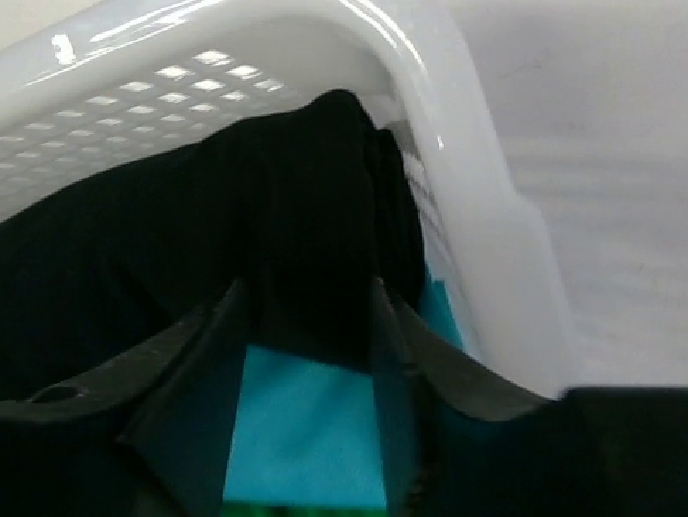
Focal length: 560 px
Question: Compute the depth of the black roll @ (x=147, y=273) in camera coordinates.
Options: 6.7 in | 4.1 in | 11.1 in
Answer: 6.7 in

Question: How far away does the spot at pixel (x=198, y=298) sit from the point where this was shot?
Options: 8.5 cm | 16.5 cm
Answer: 16.5 cm

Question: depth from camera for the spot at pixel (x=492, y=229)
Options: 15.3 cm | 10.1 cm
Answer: 10.1 cm

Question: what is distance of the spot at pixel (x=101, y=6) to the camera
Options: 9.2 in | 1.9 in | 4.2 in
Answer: 4.2 in

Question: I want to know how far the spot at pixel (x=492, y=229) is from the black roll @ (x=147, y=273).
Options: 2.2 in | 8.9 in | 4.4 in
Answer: 4.4 in

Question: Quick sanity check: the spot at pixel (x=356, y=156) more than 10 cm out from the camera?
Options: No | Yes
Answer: Yes

